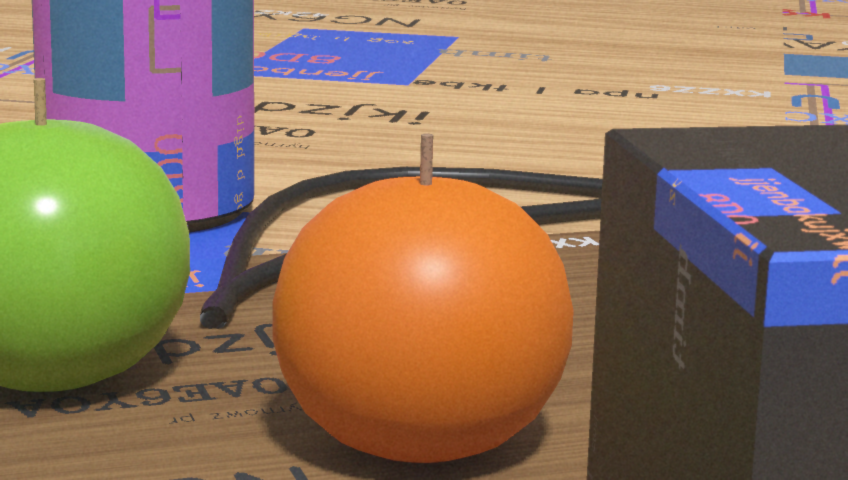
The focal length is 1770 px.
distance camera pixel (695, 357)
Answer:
20.7 cm
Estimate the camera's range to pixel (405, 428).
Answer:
34.4 cm
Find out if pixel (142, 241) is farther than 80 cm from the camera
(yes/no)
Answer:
no
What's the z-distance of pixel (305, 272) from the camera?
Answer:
34.9 cm
